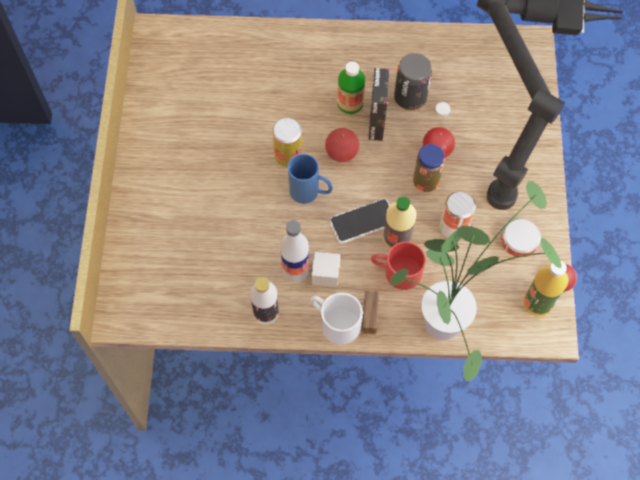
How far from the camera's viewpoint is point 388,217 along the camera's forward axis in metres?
2.149

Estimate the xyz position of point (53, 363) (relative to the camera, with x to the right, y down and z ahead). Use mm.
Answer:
(-795, 369, 2954)

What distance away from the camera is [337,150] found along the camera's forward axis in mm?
2297

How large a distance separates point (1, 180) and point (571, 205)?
1.842 metres

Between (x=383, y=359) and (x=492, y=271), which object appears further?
(x=383, y=359)

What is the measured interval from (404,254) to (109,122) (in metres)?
0.742

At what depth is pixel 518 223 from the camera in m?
2.251

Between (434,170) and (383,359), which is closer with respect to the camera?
(434,170)

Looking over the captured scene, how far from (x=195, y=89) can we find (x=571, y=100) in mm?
1469

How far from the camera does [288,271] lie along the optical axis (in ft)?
7.148

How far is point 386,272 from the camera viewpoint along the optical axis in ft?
7.262

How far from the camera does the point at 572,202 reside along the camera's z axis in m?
3.181

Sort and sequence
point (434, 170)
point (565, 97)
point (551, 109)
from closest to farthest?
point (551, 109)
point (434, 170)
point (565, 97)

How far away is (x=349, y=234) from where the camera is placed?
2.268 m

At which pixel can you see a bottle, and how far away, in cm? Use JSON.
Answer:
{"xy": [399, 222], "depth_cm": 213.5}

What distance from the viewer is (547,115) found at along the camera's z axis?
2065 mm

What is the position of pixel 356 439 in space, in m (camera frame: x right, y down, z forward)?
(0.106, 0.577, 2.863)

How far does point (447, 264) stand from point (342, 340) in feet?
0.948

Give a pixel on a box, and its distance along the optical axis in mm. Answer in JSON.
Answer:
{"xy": [378, 104], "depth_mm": 2233}
